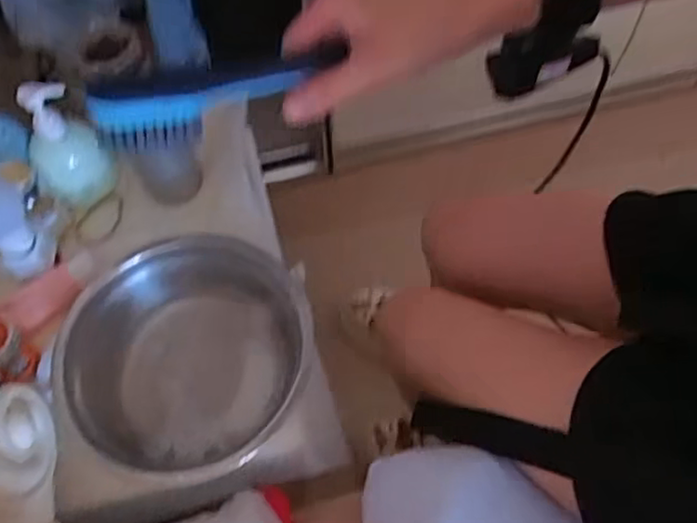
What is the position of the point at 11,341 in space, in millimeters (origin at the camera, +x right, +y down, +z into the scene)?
(-307, 73, 593)

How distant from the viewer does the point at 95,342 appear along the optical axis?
62.0 centimetres

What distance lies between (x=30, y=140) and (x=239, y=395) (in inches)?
13.03

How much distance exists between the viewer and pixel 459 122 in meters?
1.115

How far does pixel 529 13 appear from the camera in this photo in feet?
1.270

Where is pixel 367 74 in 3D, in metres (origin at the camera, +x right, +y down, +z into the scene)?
(0.011, -0.109, 0.381)

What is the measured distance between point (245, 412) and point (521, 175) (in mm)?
798

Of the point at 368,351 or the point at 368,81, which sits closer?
the point at 368,81

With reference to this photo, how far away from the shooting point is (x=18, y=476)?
0.483 metres

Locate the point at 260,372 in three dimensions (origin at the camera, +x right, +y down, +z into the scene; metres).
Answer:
(-0.085, 0.107, 0.625)

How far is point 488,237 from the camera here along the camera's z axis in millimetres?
632

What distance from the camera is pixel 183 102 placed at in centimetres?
35.5

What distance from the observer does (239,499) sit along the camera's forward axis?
571 millimetres

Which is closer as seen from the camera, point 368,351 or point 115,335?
point 115,335

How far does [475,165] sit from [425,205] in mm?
116

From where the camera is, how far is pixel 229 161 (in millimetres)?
721

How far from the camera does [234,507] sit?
56.3cm

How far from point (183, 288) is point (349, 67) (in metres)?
0.341

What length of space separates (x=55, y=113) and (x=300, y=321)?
12.53 inches

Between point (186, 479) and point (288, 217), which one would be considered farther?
point (288, 217)

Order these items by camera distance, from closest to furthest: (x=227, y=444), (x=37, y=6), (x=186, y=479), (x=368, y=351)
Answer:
(x=186, y=479) < (x=227, y=444) < (x=37, y=6) < (x=368, y=351)

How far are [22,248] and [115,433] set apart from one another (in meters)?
0.214

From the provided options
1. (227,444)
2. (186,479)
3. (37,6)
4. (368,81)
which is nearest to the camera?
(368,81)
